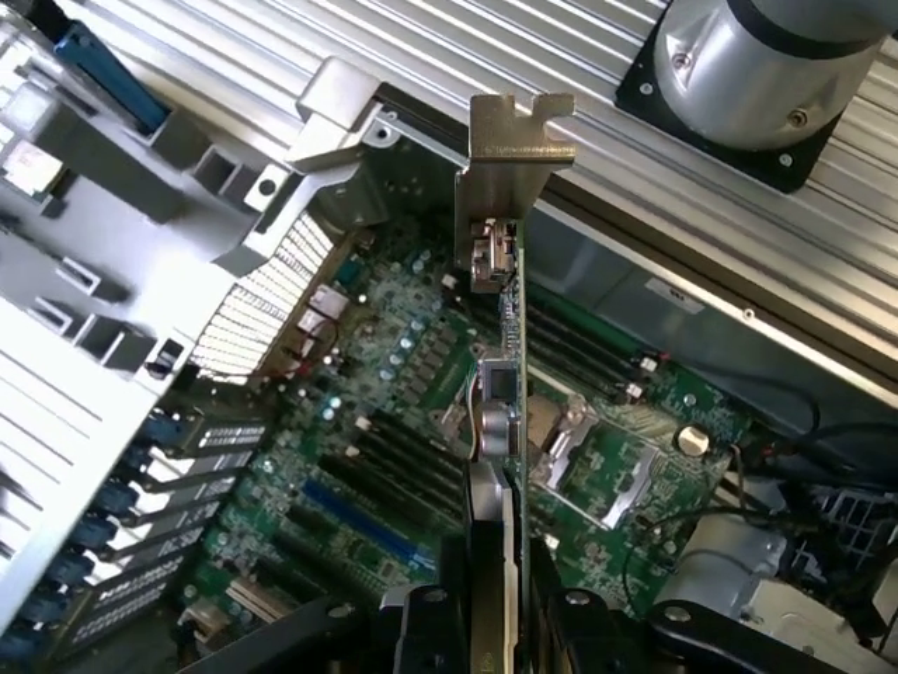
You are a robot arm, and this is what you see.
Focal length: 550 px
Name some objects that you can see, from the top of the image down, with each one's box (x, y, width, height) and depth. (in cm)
1. blue plastic part: [53, 21, 118, 114], 33.1 cm
2. blue plastic part: [139, 413, 45, 35], 27.6 cm
3. blue plastic part: [119, 441, 33, 29], 28.0 cm
4. blue plastic part: [91, 480, 48, 35], 27.1 cm
5. blue plastic part: [303, 480, 117, 83], 38.0 cm
6. blue plastic part: [70, 514, 48, 36], 27.0 cm
7. blue plastic part: [45, 552, 49, 35], 26.8 cm
8. blue plastic part: [18, 590, 52, 33], 26.4 cm

